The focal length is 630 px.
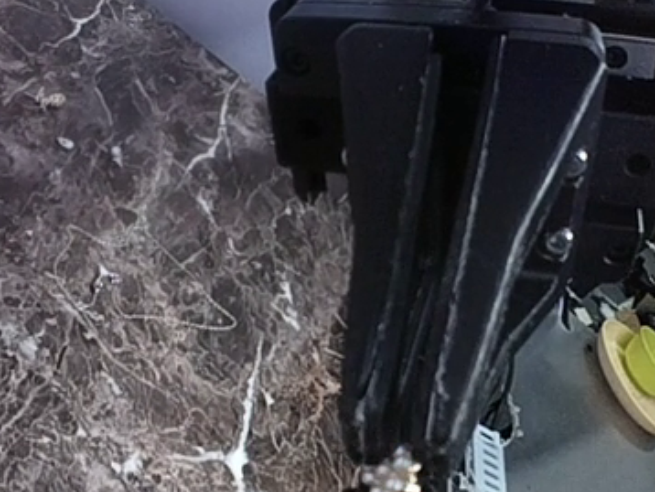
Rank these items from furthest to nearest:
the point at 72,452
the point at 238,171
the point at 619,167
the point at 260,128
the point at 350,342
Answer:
the point at 260,128
the point at 238,171
the point at 72,452
the point at 619,167
the point at 350,342

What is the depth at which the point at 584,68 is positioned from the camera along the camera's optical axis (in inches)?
4.11

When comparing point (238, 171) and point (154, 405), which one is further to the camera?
point (238, 171)

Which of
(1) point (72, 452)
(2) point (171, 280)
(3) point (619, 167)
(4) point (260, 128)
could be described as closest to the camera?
(3) point (619, 167)

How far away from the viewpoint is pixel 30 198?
36.3cm

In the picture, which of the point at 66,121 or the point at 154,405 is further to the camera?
the point at 66,121

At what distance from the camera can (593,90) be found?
103 mm

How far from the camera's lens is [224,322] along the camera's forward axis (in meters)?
0.42

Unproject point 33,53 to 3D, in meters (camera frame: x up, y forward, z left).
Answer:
(0.145, 0.442, 0.234)

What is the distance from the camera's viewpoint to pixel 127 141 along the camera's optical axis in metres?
0.46

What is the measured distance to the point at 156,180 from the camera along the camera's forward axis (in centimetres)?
45.9

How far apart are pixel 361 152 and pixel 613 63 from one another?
0.216 feet

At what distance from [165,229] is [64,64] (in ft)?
0.54

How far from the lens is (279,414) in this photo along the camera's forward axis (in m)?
0.40

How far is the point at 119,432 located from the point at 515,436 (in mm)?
377

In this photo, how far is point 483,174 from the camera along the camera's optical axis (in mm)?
98

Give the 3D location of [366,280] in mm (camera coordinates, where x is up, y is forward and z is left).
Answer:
(-5, 96, -6)

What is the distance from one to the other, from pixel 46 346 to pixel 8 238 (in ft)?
0.23

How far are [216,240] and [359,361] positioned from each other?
1.257ft

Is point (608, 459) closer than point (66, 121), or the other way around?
point (66, 121)

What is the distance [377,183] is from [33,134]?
0.37 meters

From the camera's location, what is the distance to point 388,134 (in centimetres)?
10.7

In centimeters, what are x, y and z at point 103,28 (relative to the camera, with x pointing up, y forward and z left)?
(19.5, 52.9, 20.9)
